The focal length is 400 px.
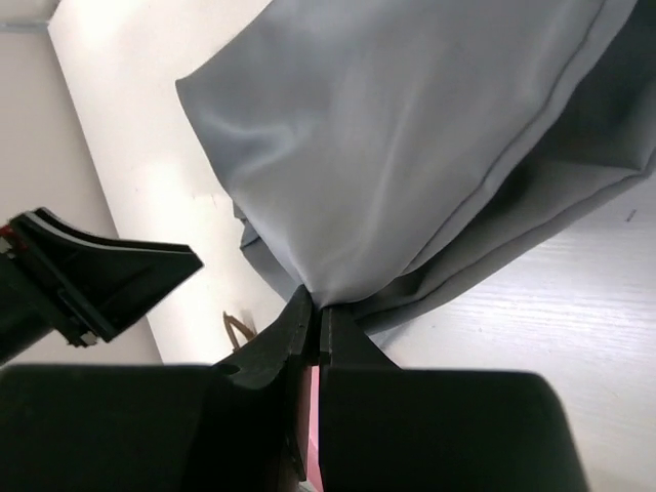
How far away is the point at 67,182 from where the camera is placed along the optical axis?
682 millimetres

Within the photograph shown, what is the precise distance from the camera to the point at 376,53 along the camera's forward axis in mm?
225

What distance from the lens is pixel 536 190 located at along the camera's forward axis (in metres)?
0.18

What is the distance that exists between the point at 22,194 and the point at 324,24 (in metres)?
0.64

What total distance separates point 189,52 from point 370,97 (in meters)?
0.25

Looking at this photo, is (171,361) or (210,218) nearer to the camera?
(210,218)

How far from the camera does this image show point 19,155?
0.64 meters

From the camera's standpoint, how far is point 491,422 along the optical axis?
0.100 ft

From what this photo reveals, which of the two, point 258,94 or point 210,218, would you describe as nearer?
point 258,94

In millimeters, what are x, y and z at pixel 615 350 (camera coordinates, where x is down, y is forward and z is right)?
(56, 207, 145)

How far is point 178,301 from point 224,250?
0.20 m

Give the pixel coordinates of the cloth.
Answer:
(410, 154)

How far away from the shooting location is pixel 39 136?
65.4cm

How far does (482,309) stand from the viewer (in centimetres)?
25.4

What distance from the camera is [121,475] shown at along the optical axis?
0.03 m

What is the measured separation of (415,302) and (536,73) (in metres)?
0.11

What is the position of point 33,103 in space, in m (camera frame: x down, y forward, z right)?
(-0.228, 0.648, -0.495)

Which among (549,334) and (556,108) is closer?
(556,108)
